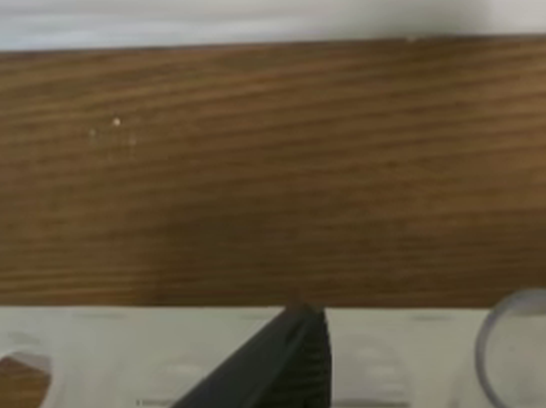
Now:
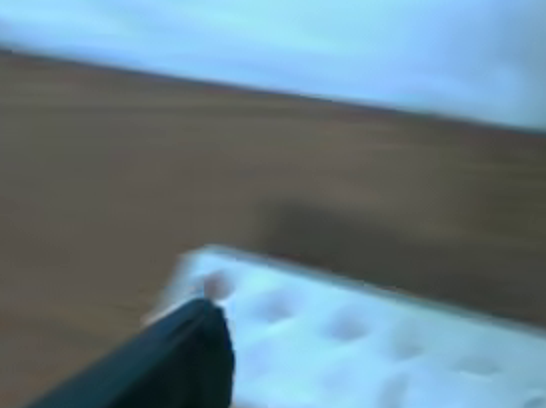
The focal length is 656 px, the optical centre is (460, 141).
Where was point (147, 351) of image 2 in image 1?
on the gripper
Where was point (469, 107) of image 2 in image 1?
[442, 16]
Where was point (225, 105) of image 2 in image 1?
[49, 84]
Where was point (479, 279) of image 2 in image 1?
[526, 268]
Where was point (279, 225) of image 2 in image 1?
[172, 253]
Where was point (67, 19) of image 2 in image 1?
out of view
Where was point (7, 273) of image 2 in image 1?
out of view
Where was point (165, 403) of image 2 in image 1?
on the gripper
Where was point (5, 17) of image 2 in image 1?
out of view
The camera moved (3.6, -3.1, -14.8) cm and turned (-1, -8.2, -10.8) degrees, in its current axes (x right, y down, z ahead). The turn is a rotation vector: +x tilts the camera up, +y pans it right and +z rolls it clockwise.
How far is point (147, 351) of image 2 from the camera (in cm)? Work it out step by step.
In image 1: it moves with the camera, so can't triangulate
Estimated depth ≈ 8.2 cm
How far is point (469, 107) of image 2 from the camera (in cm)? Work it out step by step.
In image 1: (442, 16)
Lens distortion: small
Without the rotation = (442, 16) rotated by (1, 8.2, 10.8) degrees = (561, 11)
Parallax in y = 11 - 107 = -96 px
Pixels from centre = 11 - 141 = -130 px
Depth = (focal length × move down - pixels from centre × move ahead) / parallax = (656 × (-3.1) - (-130) × (-14.8)) / (-96) = (-2033.6 - 1924) / (-96) = -3957.6 / (-96) = 41.2 cm
